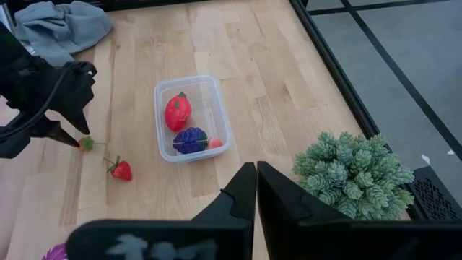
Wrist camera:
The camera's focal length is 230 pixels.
(1) A stop to keep the red fruit near x=178, y=109 from being dragged toward the gripper should go on which side of the red fruit near x=178, y=109, right or left, in the camera's view?
Solution: right
(2) Suppose the image is a map with north at the top. Is the small strawberry near x=119, y=169 north of the pink ball?
Solution: yes
(3) If the pink ball is nudged a bit to the left in the camera view, does the horizontal gap between it and the red fruit near x=178, y=109 shrink?
Solution: no
(4) If the pink ball gets towed away from the middle of the image, which side goes last, right or left?
Solution: right
